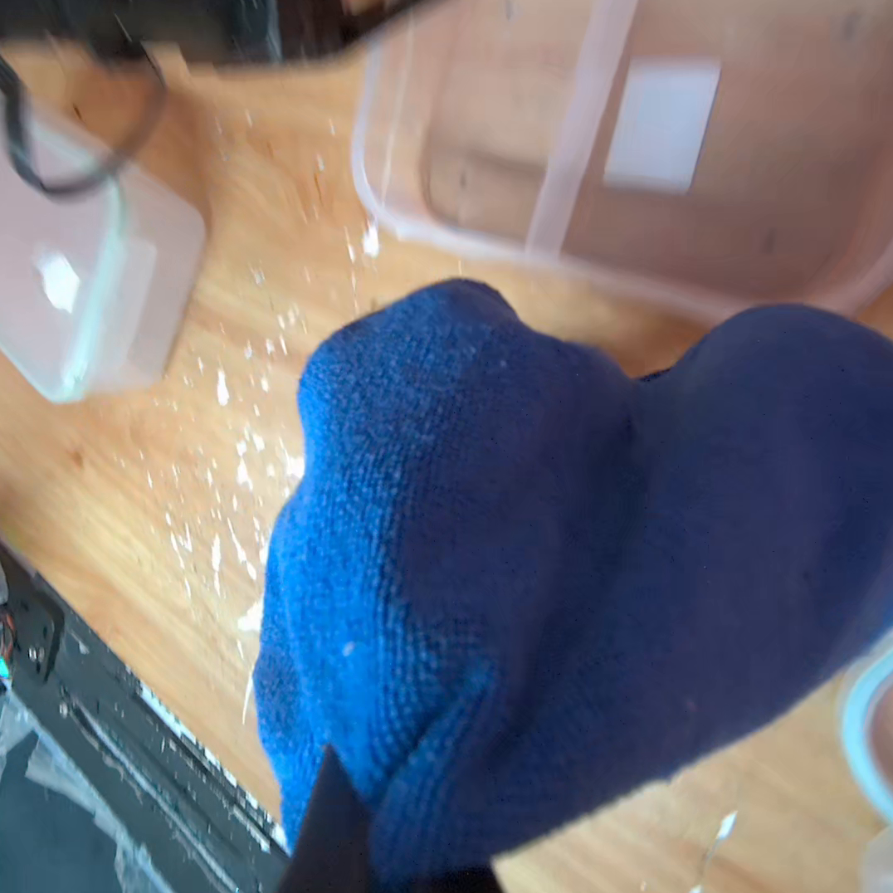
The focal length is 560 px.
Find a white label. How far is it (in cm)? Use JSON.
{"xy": [667, 100], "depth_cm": 23.4}
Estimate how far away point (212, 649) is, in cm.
38.6
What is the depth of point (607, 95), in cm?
24.6
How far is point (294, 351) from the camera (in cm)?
34.0
